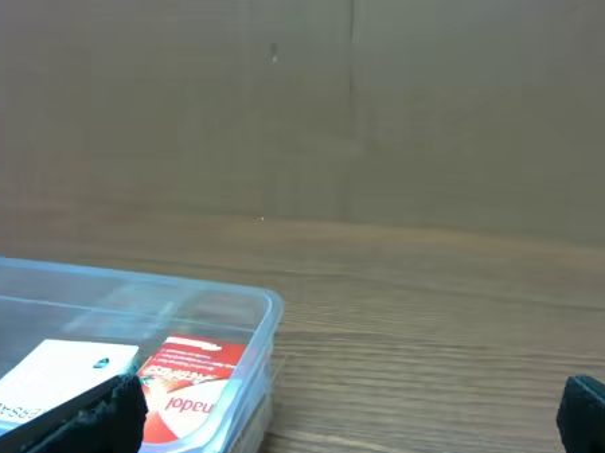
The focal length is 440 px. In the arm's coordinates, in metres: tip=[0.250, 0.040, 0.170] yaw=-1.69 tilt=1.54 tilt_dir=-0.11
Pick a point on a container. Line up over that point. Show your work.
Container: pixel (7, 303)
Going straight down, the gripper lands: below the image
Gap right in the image ~ -0.264 m
Gap up in the image ~ 0.206 m
Image right, in the arm's axes = (cos(yaw), sin(yaw)) = (cos(-1.69), sin(-1.69)) = (-0.119, -0.993)
Image up, in the arm's axes = (-sin(yaw), cos(yaw)) = (0.993, -0.119)
Move = gap right * image right + gap up * image up = -0.264 * (-0.119, -0.993) + 0.206 * (0.993, -0.119) = (0.236, 0.238) m
Target = tip + move = (0.250, 0.040) + (0.236, 0.238) = (0.486, 0.278) m
Distance to move = sqrt(0.236**2 + 0.238**2) = 0.335 m
Already lined up (within 0.02 m)? 0.335 >= 0.02, so no
